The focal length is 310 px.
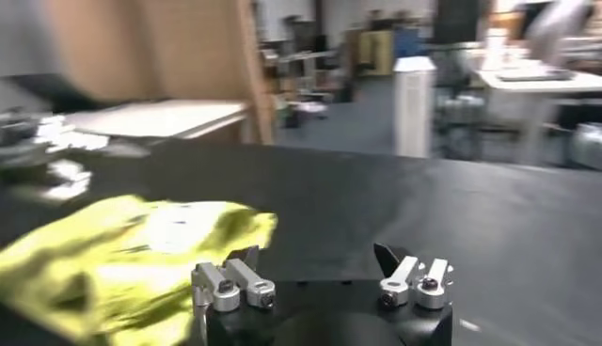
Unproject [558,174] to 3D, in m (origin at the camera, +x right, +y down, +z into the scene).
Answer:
(0.425, -0.006, 0.510)

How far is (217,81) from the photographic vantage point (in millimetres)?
1834

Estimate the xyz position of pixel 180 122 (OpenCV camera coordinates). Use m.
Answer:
(-0.484, -0.217, 1.215)

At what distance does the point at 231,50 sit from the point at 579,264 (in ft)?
5.723

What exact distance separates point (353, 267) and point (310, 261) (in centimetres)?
5.0

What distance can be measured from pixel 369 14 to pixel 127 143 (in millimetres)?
4891

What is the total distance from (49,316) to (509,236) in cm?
51.7

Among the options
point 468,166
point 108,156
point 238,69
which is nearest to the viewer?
point 468,166

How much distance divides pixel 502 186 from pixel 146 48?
208.8 centimetres

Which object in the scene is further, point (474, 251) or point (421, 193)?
point (421, 193)

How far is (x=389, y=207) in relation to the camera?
1.533 ft

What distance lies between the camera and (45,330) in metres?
0.307

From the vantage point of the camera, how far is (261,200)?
1.720 ft

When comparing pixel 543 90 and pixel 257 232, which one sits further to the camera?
pixel 543 90

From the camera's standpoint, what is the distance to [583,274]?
1.030ft

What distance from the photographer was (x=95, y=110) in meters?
1.646

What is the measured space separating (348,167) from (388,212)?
0.182 meters

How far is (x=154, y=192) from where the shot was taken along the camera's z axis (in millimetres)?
591

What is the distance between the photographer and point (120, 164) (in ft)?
2.508

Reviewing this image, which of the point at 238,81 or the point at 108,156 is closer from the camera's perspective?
the point at 108,156

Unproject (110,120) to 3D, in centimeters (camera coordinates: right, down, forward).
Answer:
(-85.8, -25.5, 137.0)

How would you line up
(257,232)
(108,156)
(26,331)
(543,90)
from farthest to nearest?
(543,90)
(108,156)
(257,232)
(26,331)

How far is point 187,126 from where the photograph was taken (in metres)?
1.153
